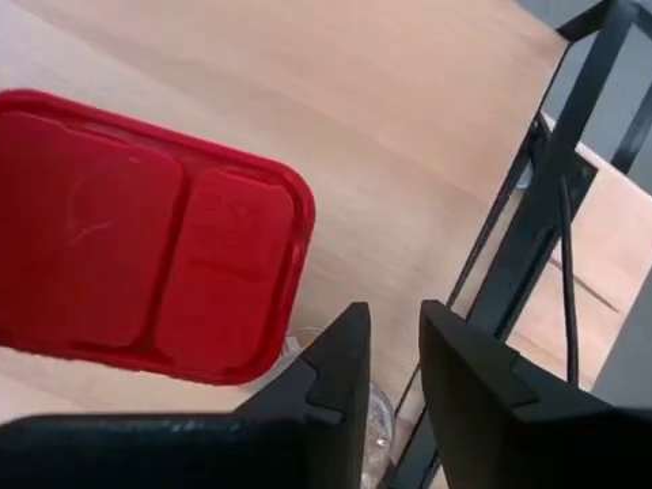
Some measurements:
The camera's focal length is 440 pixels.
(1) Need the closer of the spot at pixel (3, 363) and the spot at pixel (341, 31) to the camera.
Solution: spot at pixel (341, 31)
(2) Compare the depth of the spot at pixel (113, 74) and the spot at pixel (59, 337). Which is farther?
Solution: spot at pixel (113, 74)
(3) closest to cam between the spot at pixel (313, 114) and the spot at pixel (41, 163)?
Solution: spot at pixel (41, 163)
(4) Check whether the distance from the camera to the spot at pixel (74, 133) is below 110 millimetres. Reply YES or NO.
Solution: YES
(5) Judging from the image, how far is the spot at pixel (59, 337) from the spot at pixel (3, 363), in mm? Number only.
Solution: 266
